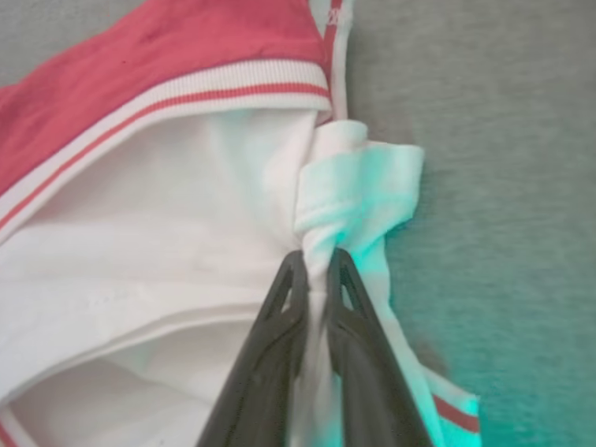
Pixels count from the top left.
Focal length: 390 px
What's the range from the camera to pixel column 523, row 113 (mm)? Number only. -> 110
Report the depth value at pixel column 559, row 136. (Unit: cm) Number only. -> 10.6
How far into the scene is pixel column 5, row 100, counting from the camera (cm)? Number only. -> 14.8
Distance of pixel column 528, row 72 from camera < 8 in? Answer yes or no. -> yes
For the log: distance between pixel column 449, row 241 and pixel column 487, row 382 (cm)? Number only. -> 3.6
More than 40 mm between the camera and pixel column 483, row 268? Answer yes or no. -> yes
